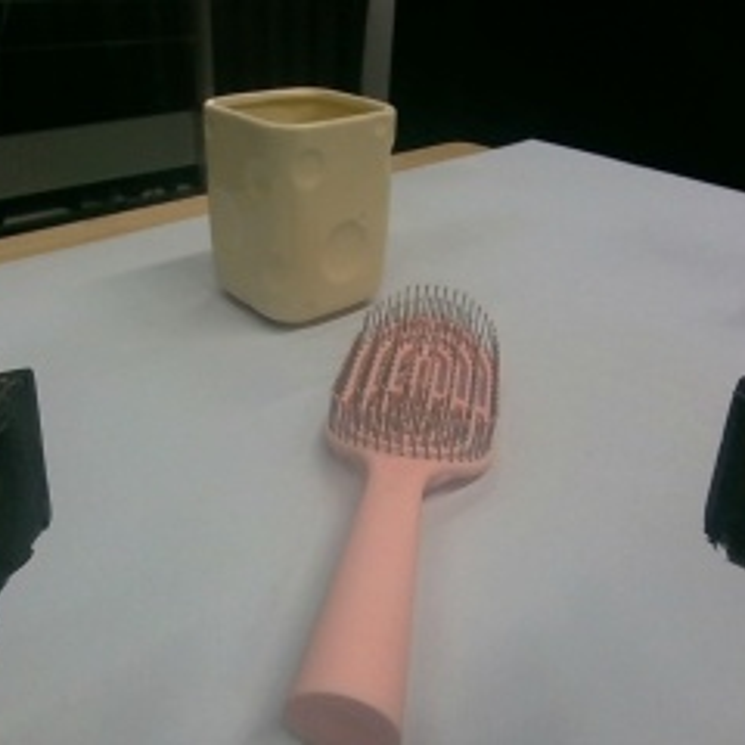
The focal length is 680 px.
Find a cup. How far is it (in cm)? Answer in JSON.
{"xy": [296, 141], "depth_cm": 31.6}
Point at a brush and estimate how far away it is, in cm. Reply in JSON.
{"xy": [411, 420], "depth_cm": 28.0}
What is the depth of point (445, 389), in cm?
30.4
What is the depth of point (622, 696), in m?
0.196
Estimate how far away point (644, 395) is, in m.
0.328
